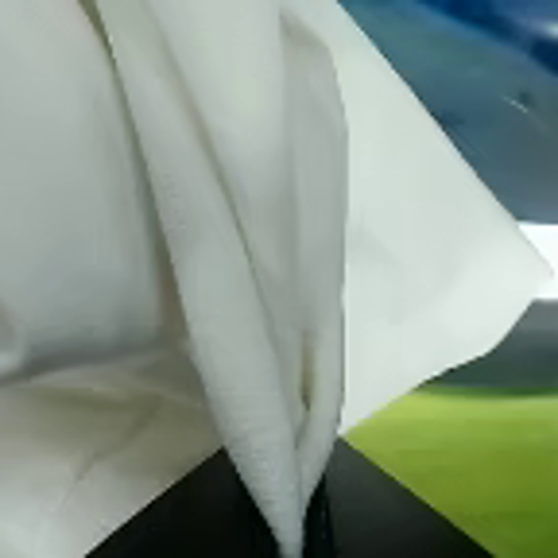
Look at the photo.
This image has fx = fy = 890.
The camera sees the spot at (358,540) at a depth of 121 mm.
The range from the camera to the spot at (370,513) is 129 mm.
The distance separating the spot at (370,540) and the spot at (358,540) is roughly 2 mm.
In this image, the depth of the spot at (342,536) is roughly 121 mm.
Relative to the camera, the spot at (346,486) sits at a depth of 139 mm.
